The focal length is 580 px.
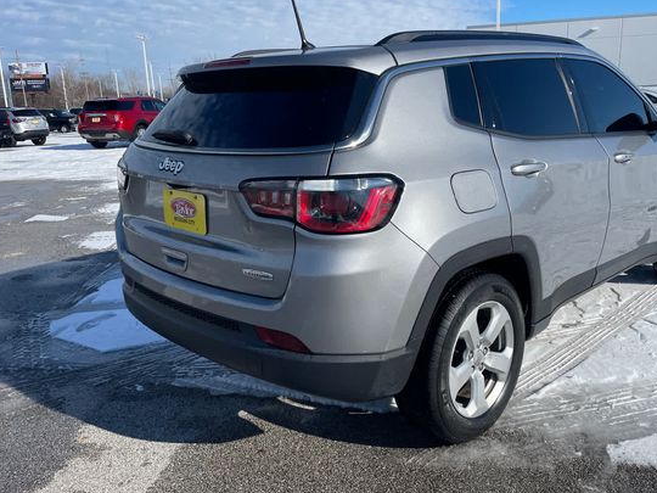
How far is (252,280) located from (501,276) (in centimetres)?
121

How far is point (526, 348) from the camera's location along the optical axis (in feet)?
12.2

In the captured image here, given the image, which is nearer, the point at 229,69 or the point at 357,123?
the point at 357,123

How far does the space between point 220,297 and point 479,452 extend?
140cm

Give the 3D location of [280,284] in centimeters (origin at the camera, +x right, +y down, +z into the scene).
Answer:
(-18, 15, 226)

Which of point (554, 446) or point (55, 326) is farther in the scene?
point (55, 326)

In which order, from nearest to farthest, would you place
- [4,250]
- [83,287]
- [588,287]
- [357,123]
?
[357,123] → [588,287] → [83,287] → [4,250]

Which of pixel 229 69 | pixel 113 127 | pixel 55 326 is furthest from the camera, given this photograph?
pixel 113 127

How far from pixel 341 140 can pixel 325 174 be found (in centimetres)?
17

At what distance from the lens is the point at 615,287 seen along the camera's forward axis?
4.75m

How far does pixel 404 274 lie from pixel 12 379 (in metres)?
2.70

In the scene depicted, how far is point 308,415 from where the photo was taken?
10.2 feet

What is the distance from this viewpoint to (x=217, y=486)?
2559mm

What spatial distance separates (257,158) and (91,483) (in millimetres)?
1614

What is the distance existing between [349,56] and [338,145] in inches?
17.6

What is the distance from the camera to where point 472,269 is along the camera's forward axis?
102 inches

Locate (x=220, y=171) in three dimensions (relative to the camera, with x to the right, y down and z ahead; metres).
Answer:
(-0.44, -0.31, 2.42)

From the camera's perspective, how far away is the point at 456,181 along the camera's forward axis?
241cm

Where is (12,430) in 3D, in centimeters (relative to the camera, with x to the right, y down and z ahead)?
(-162, 94, 307)

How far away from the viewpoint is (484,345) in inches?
108

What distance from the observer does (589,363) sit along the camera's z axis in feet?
11.4

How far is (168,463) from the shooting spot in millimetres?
2745

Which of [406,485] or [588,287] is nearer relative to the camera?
[406,485]
